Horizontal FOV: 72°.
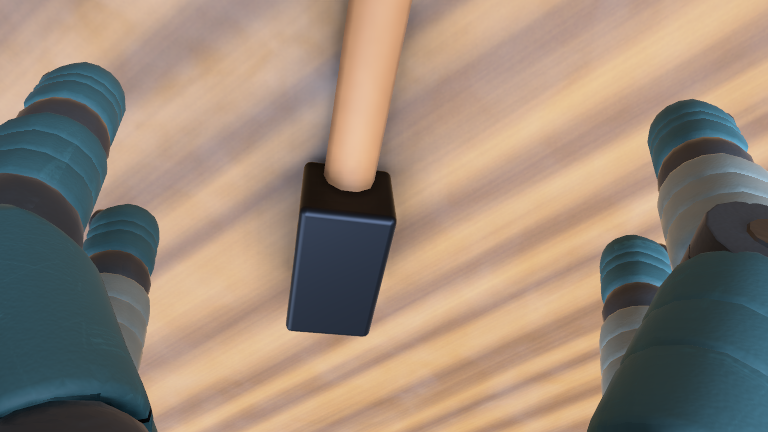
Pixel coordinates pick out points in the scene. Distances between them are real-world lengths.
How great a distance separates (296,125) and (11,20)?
0.138 m

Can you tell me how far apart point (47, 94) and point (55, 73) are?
0.011 m

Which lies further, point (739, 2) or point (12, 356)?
point (739, 2)

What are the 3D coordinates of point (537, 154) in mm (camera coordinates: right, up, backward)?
(89, 36, -305)

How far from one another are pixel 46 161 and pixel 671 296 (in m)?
0.090

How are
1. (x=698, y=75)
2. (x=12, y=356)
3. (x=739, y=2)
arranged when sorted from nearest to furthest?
(x=12, y=356)
(x=739, y=2)
(x=698, y=75)

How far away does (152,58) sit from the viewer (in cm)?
25.8

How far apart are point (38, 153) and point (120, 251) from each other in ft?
0.146

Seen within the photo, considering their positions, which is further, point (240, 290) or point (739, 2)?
point (240, 290)

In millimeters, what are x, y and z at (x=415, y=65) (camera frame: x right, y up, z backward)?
(16, 77, -269)

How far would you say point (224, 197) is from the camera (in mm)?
309

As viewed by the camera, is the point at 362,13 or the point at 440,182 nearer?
the point at 362,13

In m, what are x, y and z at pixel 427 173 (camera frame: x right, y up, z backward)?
(0.025, 0.025, -0.308)

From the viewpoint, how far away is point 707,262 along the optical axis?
0.068 m

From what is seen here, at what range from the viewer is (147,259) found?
0.126 metres

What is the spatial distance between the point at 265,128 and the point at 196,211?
0.235 ft

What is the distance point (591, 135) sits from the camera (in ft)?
0.984

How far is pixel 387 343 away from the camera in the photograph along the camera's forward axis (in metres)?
0.395

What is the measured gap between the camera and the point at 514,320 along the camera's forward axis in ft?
1.276

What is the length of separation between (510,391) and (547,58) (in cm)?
28.6

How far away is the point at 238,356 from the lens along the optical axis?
0.393 m

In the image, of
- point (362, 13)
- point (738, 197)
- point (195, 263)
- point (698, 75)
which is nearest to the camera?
point (738, 197)

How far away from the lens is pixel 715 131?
10.0 cm
